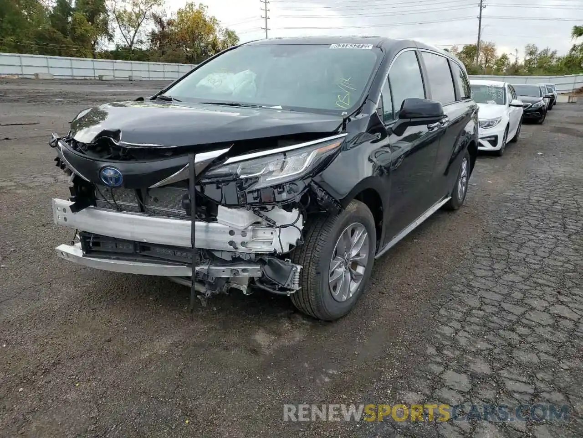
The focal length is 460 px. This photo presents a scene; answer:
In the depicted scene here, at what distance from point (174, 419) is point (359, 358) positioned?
118 cm

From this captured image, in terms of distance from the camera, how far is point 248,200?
8.38ft

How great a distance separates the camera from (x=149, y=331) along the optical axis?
3125 mm

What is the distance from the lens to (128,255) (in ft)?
9.78

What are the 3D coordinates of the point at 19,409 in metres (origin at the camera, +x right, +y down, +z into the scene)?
(-1.40, 0.98, 2.39)

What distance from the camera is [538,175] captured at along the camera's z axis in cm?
875

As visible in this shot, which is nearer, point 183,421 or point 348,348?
point 183,421

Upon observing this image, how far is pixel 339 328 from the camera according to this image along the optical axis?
3254 millimetres

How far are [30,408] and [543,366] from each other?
298 centimetres

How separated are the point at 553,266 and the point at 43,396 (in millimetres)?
4358

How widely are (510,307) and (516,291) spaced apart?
341mm

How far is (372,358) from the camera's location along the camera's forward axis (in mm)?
2936

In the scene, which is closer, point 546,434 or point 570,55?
point 546,434

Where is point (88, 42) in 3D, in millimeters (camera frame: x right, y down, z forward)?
(-25898, -22476, 59062)

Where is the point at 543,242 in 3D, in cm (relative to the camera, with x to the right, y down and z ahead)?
(275, 26, 507)

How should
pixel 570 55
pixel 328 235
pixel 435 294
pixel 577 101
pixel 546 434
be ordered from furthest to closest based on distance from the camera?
pixel 570 55
pixel 577 101
pixel 435 294
pixel 328 235
pixel 546 434

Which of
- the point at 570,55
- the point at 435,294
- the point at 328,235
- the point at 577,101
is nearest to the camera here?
the point at 328,235

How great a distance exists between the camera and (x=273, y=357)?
2.90m

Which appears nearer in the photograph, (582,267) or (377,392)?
(377,392)

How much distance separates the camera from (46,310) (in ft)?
10.9

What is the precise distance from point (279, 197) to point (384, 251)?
160cm

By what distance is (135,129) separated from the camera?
109 inches

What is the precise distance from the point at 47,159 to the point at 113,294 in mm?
5435
